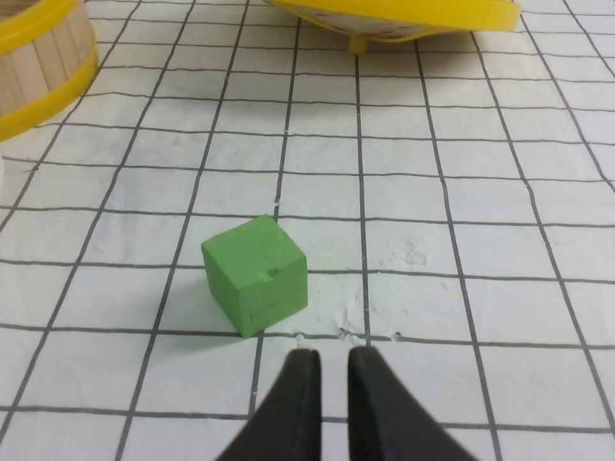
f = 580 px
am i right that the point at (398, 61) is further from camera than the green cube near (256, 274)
Yes
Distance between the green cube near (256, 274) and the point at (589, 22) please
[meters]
0.43 m
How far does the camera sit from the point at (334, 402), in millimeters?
240 mm
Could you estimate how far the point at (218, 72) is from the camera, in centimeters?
44 cm
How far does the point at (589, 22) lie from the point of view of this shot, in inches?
20 in
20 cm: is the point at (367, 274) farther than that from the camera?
Yes
